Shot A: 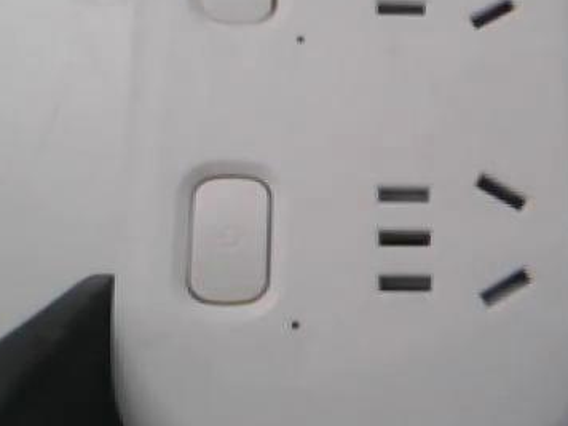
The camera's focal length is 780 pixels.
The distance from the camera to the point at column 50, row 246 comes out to 13.9 centimeters.
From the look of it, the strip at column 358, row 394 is 10.3 centimeters from the camera.
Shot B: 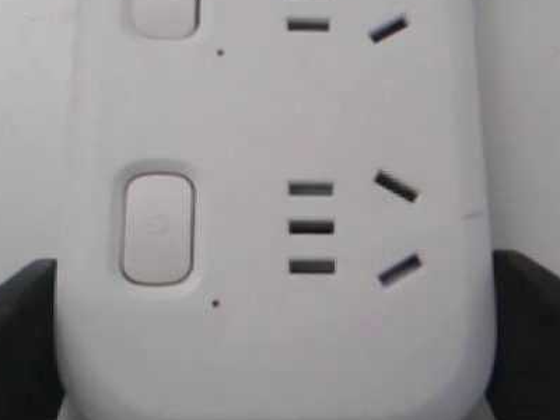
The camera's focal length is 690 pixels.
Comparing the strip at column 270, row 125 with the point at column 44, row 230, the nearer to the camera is the strip at column 270, row 125.
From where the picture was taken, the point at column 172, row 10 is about 11.2 centimeters away.
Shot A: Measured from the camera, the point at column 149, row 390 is 10.4 centimeters away.
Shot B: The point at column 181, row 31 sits 11.1 centimeters from the camera.
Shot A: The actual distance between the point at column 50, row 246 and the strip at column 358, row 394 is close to 6.4 centimeters.
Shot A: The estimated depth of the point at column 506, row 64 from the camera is 11.0 centimeters.
